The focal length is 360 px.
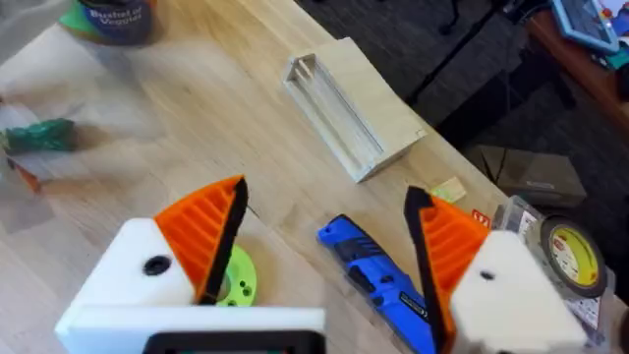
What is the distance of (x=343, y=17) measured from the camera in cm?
205.5

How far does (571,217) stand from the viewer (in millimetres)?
1967

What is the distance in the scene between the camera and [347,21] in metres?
2.06

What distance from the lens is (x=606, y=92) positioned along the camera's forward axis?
1.08 metres

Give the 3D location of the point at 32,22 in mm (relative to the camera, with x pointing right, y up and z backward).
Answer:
(-192, 101, -242)

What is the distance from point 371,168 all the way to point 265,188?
0.430 ft

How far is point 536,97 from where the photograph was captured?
7.765ft

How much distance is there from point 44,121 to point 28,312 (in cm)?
19.1

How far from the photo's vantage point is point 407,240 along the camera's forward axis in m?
0.47

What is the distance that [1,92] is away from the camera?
0.37 meters

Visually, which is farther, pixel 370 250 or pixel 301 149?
pixel 301 149

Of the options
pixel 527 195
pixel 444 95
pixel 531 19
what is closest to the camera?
pixel 531 19

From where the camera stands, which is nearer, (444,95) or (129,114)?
(129,114)

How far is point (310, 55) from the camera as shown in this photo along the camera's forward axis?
484mm

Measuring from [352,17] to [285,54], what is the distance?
172.2cm

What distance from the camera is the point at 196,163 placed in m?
0.41

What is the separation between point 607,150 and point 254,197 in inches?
110.88

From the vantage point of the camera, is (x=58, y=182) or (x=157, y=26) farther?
(x=157, y=26)

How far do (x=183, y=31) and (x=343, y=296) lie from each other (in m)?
0.40

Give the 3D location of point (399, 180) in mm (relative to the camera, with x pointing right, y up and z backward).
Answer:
(115, -13, -511)

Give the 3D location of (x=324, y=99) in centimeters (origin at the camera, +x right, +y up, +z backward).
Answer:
(0.8, 10.0, -49.8)

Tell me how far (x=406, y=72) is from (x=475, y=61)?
0.61 m

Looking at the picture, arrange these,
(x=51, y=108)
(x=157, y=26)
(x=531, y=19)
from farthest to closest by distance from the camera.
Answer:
1. (x=531, y=19)
2. (x=157, y=26)
3. (x=51, y=108)
